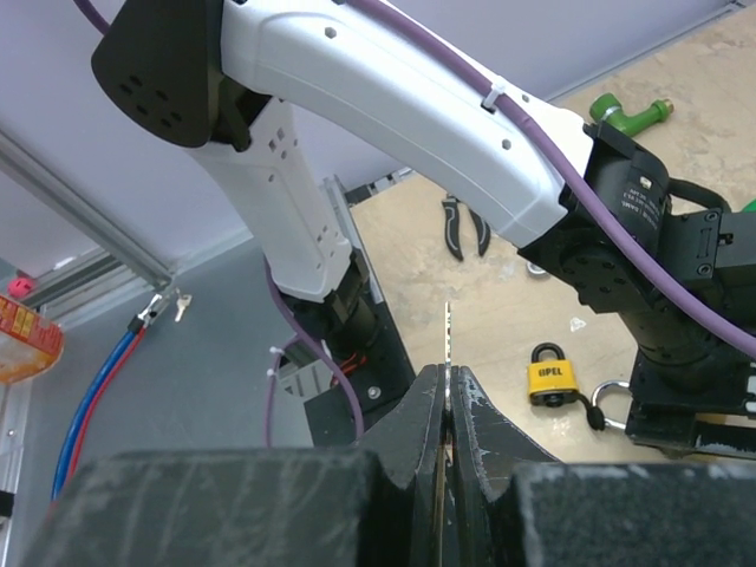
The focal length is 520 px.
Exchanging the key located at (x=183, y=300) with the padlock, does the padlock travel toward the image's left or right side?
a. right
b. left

b.

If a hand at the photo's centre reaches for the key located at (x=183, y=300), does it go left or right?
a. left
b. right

a.

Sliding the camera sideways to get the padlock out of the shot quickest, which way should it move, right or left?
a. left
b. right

a.

